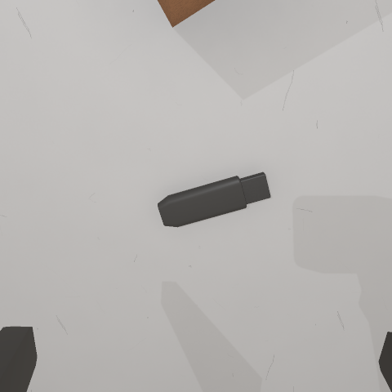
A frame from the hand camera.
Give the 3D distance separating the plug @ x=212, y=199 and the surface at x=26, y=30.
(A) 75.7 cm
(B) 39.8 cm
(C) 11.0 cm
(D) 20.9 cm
C
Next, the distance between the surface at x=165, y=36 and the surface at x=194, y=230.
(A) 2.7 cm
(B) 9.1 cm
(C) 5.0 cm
B
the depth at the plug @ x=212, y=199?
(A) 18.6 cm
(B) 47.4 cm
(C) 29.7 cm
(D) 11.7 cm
A
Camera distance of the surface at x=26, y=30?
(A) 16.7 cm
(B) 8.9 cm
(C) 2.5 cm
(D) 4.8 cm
A
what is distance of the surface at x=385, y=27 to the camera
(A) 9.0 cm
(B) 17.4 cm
B
